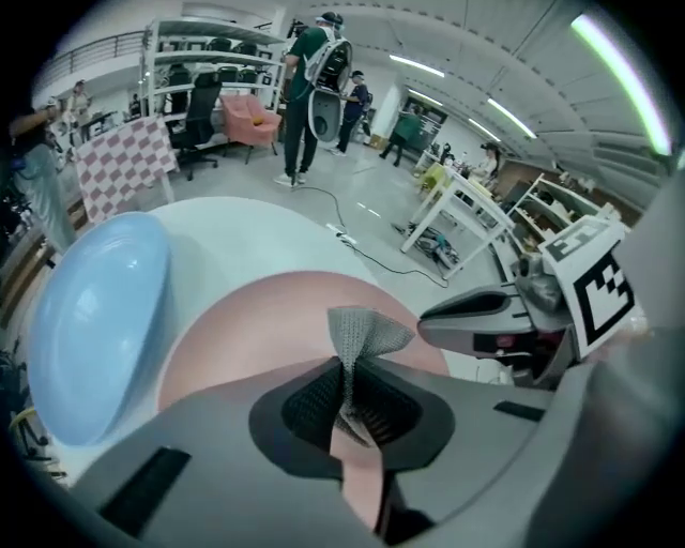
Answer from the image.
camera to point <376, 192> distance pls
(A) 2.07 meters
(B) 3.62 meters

(A)

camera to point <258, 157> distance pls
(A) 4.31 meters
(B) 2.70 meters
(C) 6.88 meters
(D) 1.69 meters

(D)

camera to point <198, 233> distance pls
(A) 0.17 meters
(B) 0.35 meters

(A)

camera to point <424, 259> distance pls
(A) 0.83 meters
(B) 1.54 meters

(B)

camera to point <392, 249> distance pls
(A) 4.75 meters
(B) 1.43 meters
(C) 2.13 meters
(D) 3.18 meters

(B)

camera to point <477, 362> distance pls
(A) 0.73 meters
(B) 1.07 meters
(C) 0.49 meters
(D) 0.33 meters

(B)

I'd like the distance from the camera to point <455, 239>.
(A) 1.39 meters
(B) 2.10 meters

(B)

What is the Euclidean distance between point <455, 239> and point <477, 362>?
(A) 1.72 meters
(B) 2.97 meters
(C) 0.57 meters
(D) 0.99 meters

(A)

